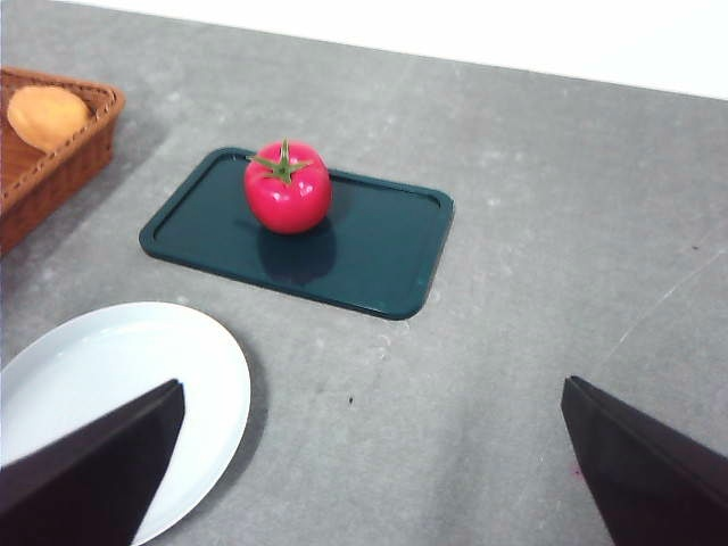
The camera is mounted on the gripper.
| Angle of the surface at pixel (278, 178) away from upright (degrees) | 74 |
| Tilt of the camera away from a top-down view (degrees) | 41 |
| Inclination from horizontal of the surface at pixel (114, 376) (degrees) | 1 |
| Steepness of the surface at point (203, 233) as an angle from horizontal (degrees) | 0 |
